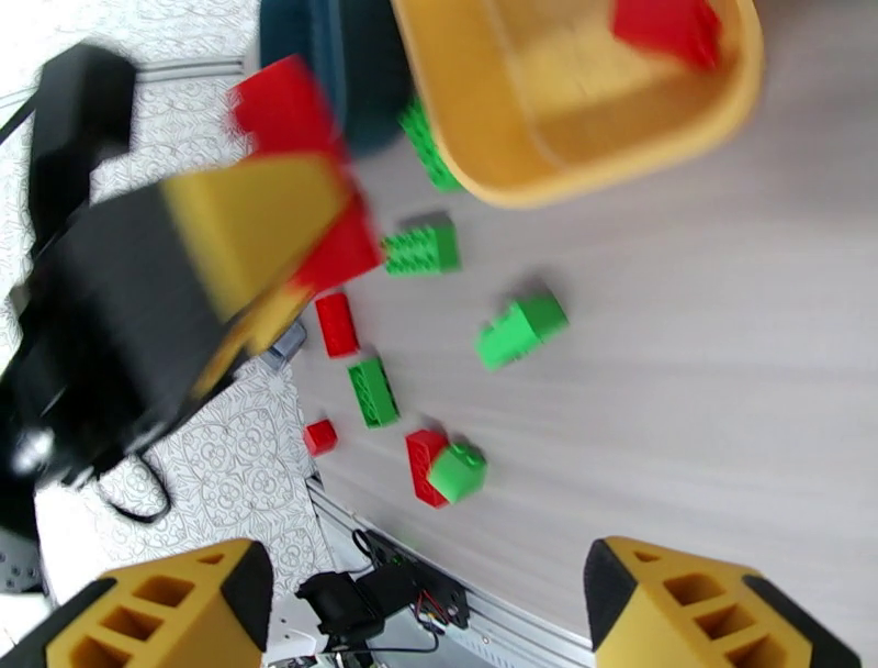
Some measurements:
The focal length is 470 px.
Need the green lego at pixel x=373, y=392's length. [millimetres] Digits only. 62
What distance is the yellow tub from the camera at in millimetres? Digits only. 224
How far apart are the red lego at pixel x=425, y=444 and the green lego at pixel x=373, y=392 in real space, point to point in millimetres? Digits only. 80
